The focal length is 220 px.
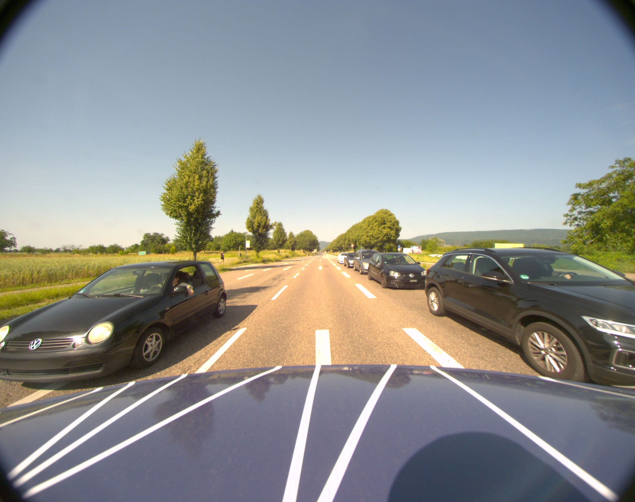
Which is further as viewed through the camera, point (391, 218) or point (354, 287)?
point (391, 218)

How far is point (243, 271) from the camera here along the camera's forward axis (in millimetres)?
20464

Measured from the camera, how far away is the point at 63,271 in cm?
1450

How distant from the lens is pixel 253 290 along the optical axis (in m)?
10.1

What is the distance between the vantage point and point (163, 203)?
17.6 m

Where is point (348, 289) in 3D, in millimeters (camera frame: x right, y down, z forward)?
(1276, 1548, 9572)

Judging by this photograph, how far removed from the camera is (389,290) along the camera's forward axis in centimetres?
915

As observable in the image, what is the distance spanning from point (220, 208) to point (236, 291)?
11352 mm

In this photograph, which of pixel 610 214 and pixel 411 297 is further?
pixel 610 214

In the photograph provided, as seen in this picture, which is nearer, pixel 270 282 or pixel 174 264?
pixel 270 282

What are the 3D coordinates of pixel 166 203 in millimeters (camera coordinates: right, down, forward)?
(-11869, -3894, 17420)

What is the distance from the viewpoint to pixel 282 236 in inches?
2299

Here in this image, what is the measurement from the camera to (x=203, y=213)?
60.7 ft

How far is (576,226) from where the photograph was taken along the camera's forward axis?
82.1 ft

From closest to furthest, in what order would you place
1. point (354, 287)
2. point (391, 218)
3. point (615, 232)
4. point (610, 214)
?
1. point (354, 287)
2. point (610, 214)
3. point (615, 232)
4. point (391, 218)

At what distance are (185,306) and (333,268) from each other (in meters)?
17.7

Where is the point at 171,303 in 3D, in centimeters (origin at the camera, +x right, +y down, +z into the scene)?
(-238, 81, 360)

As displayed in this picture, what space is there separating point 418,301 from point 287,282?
7086 mm

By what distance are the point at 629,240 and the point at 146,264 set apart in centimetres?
4441

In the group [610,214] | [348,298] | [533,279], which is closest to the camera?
[533,279]

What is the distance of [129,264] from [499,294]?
82.4 ft

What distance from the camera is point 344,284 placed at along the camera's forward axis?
36.5 ft

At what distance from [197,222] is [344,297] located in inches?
595
